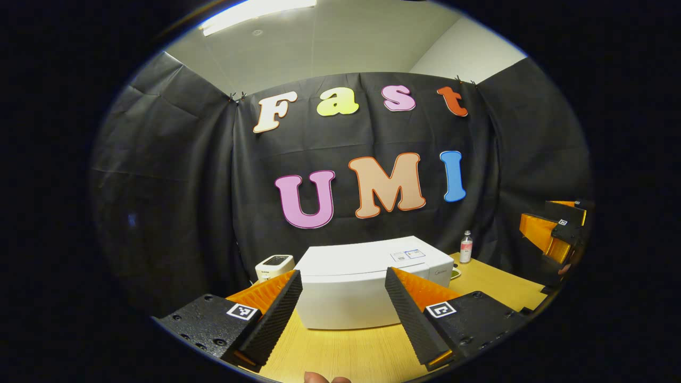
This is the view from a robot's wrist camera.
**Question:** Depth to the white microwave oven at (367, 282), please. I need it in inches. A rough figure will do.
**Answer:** 12 in.

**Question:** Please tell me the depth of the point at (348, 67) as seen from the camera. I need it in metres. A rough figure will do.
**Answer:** 0.90 m.

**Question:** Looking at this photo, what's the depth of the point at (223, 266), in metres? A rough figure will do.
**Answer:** 0.62 m.

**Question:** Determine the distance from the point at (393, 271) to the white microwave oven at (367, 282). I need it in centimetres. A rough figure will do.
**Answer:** 23 cm.

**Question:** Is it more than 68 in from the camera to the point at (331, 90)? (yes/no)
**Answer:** No.

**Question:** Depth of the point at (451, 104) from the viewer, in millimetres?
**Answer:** 740 mm.

